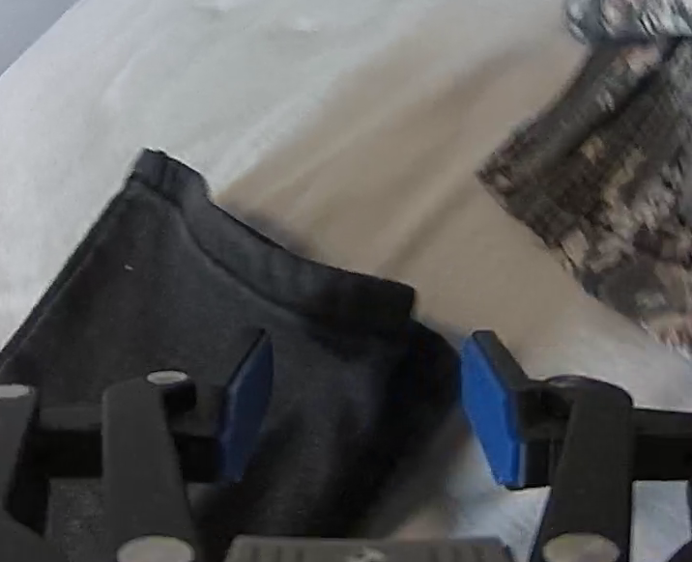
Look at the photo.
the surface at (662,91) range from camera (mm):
192
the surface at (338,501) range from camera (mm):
167
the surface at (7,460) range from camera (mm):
73
